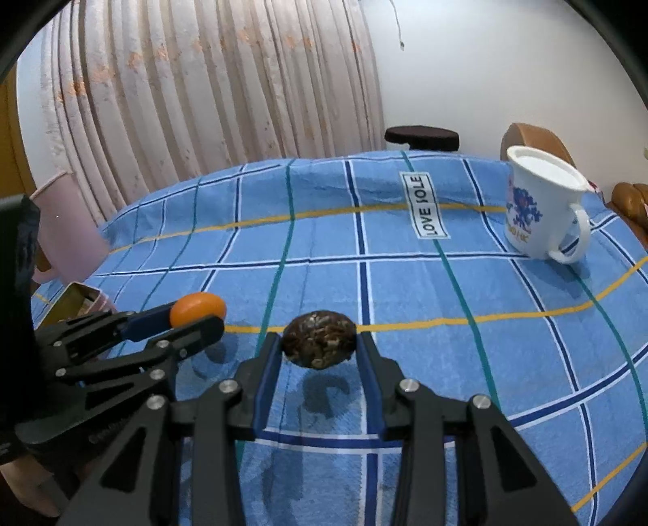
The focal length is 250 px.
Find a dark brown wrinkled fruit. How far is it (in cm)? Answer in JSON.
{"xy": [320, 338], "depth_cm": 11.0}
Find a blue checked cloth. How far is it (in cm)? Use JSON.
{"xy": [286, 240], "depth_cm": 27.0}
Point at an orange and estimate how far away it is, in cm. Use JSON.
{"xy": [197, 306], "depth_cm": 14.9}
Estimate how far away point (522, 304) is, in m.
0.149
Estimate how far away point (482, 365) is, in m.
0.124
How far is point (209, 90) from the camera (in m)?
0.874
